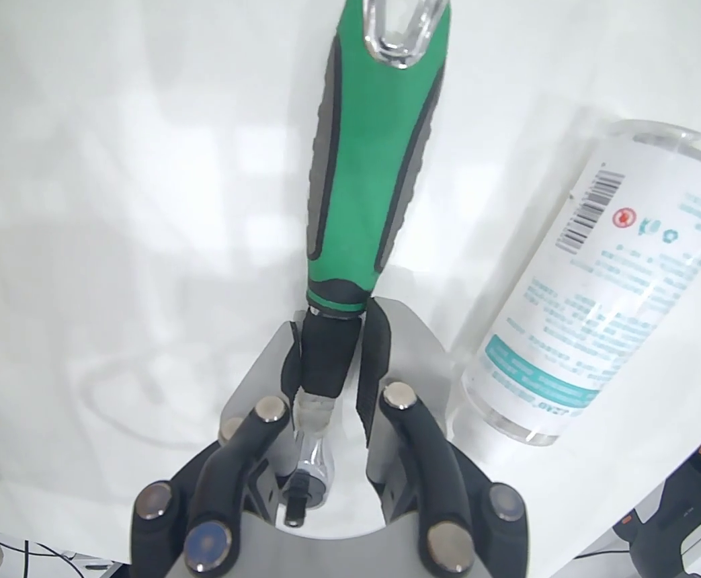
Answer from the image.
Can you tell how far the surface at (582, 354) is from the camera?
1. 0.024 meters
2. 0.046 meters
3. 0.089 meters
3
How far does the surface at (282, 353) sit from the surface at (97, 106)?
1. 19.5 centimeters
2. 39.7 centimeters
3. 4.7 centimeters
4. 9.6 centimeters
4
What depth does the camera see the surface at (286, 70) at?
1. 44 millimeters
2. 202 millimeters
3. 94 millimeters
3
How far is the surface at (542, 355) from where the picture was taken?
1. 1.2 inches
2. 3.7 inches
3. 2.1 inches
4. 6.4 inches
2
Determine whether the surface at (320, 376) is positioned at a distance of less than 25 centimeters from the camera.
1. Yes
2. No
1
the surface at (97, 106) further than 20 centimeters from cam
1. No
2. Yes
1
